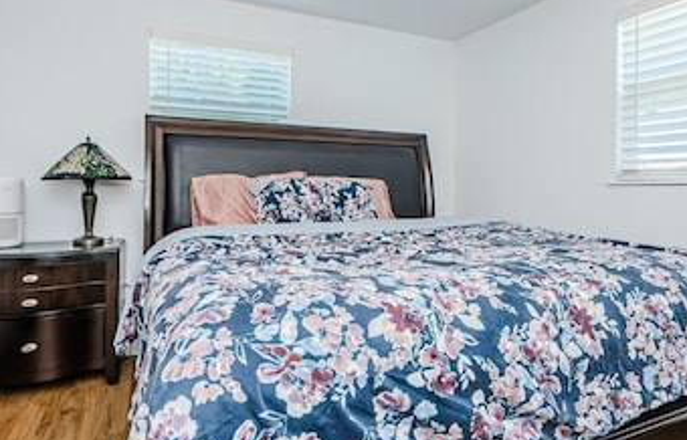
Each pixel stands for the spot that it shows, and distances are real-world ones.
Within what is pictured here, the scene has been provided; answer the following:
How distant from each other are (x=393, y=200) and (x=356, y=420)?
9.17 feet

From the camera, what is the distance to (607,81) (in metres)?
2.90

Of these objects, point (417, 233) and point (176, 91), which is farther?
point (176, 91)

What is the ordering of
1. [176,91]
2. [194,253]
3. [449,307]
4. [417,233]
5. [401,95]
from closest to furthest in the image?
1. [449,307]
2. [194,253]
3. [417,233]
4. [176,91]
5. [401,95]

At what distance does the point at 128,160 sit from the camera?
3283mm

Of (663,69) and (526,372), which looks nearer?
(526,372)

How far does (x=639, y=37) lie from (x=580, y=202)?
1.01 m

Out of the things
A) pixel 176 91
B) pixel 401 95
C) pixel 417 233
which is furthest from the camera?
pixel 401 95

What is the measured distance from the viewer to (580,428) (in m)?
1.35

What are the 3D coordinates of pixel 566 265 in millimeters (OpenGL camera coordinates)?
(709, -137, -1611)

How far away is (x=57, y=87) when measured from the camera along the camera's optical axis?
3094mm

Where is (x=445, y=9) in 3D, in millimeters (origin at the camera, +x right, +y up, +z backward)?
(735, 1513, -3508)

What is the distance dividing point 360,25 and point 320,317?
326 centimetres

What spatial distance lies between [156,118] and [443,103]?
2.32 meters

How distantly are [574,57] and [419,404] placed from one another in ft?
9.04

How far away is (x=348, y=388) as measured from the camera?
1083 millimetres

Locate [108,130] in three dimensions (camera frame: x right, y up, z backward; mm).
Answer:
(-1445, 572, -3224)

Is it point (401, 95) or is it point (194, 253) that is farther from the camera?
point (401, 95)

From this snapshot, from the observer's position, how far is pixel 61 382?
2924 millimetres

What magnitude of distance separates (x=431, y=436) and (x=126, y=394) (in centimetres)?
210

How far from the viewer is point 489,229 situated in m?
2.76

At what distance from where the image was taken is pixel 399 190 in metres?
3.84

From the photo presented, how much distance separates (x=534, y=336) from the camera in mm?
1304
